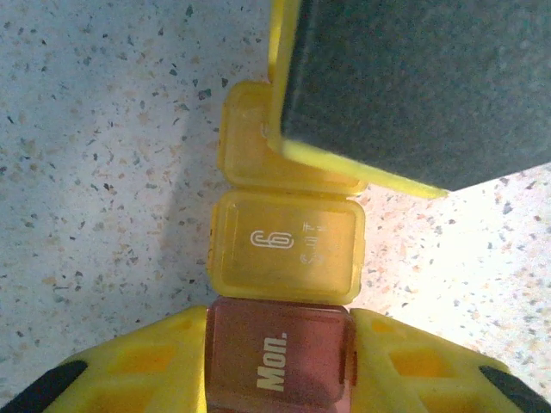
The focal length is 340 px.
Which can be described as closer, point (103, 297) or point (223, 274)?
point (223, 274)

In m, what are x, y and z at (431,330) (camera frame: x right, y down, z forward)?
(0.056, 0.044, 0.118)

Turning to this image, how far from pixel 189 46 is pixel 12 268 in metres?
0.094

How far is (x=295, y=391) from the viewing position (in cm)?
8.4

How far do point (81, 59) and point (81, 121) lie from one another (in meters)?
0.021

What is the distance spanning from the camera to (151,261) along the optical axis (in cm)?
11.2

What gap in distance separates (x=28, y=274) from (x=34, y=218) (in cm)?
1.9

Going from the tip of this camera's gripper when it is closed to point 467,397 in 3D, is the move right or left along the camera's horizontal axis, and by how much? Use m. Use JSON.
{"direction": "right", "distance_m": 0.032}

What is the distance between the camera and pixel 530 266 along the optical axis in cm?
12.0

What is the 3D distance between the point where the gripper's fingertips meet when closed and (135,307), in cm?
5.2

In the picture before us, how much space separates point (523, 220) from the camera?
119 millimetres

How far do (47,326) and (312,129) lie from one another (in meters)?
0.116

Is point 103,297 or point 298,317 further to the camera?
point 103,297

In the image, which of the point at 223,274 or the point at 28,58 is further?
the point at 28,58

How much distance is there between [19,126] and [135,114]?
38 millimetres

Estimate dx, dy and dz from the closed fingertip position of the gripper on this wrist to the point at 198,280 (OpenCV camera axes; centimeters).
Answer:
(-2.7, -0.9, 2.0)

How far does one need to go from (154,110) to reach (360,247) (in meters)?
0.079

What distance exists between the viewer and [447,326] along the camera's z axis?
0.118m

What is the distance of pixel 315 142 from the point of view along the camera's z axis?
0.158 feet

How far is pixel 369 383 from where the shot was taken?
0.067 meters

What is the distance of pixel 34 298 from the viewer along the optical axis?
0.362 ft

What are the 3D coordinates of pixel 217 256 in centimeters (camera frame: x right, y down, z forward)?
(-1.5, 1.3, 8.9)

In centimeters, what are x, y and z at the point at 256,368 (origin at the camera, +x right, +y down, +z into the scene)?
(-0.5, 4.1, 8.5)

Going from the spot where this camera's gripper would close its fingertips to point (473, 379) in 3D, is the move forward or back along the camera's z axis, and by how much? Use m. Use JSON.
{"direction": "back", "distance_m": 0.035}

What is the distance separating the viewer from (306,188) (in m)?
0.089
